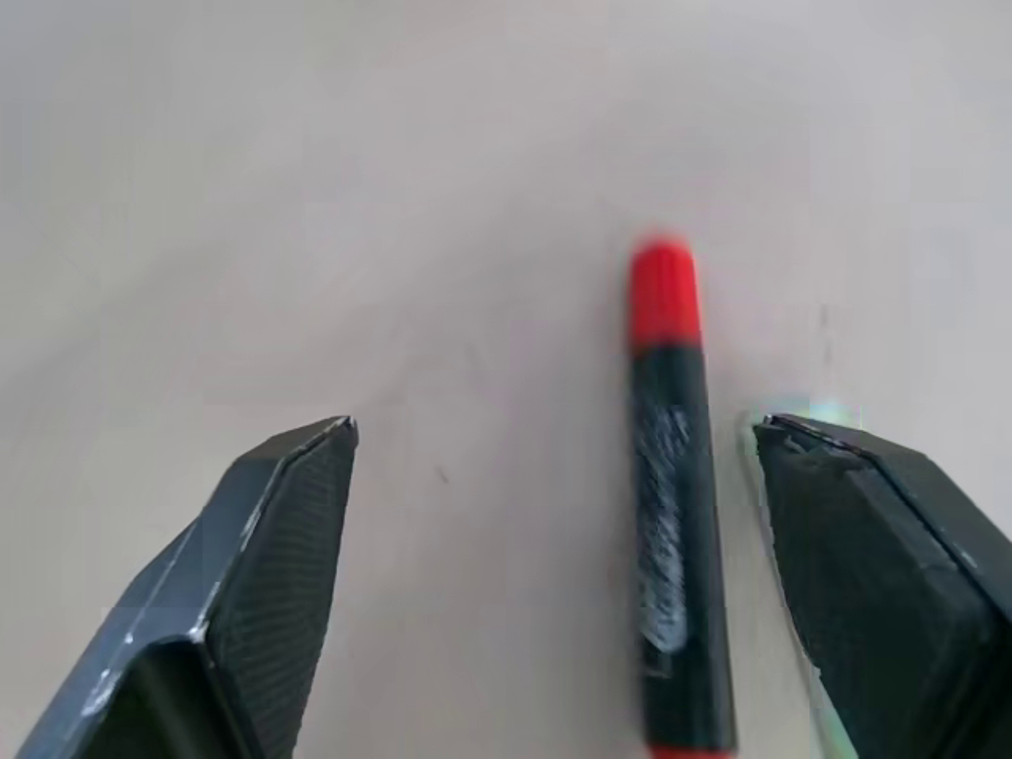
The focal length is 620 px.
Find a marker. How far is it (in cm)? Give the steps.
Position in the image: (683, 617)
Edges: (637, 503), (714, 496)
Apparent size = √((714 - 637)² + (503 - 496)²) = 77 px
Actual size ≈ 1.5 cm
Distance = focal length · actual size / apparent size = 620 · 1.5 / 77 = 12.1 cm
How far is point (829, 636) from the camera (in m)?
0.074
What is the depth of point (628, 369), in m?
0.142
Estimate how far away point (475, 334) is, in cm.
14.2
